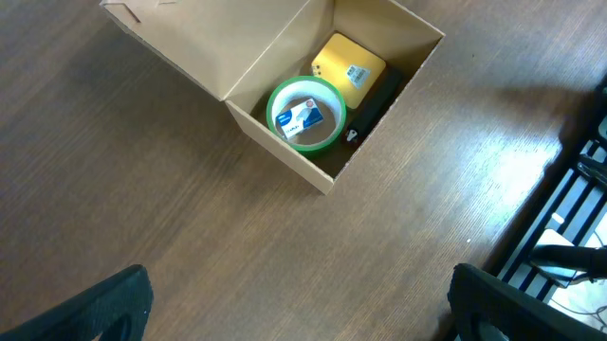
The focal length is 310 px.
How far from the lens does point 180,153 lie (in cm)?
39.2

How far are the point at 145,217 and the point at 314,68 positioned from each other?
0.282 m

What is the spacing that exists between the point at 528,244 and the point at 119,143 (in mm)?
515

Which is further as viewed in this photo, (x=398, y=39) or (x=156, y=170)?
(x=156, y=170)

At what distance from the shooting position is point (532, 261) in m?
0.344

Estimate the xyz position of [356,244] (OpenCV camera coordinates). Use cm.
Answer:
(6.3, 8.9, 37.2)

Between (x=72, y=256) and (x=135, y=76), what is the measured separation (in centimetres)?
24.1

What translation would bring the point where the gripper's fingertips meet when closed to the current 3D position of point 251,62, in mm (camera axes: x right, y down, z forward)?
(-51, -141, 209)

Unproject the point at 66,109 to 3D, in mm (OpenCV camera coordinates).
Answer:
(-315, -82, 404)

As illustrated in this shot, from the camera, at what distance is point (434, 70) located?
1.340ft

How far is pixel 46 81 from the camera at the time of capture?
1.347 ft

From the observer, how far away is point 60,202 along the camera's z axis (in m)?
0.383

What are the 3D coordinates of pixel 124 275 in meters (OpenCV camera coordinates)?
(-0.049, 0.028, 0.083)

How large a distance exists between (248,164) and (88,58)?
0.880 feet

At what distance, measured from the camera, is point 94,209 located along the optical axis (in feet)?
1.250

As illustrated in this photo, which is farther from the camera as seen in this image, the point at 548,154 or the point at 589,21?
the point at 589,21

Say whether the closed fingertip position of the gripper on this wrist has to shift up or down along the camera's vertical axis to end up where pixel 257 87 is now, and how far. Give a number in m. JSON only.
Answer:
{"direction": "up", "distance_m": 0.128}

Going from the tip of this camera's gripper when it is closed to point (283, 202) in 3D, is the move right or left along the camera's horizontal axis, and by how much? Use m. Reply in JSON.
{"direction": "left", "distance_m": 0.025}

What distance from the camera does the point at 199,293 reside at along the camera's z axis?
1.193ft

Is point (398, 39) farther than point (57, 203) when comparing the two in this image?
No

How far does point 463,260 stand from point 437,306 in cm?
6.2

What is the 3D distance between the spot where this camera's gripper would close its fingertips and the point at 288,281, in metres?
0.288

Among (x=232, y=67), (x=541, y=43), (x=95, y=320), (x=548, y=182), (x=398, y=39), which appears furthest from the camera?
(x=541, y=43)

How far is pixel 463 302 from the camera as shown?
0.289 ft

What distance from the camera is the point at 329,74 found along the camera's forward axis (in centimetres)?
39.1

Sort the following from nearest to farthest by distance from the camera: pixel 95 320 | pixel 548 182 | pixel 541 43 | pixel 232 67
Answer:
1. pixel 95 320
2. pixel 232 67
3. pixel 548 182
4. pixel 541 43

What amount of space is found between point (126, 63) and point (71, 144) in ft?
0.420
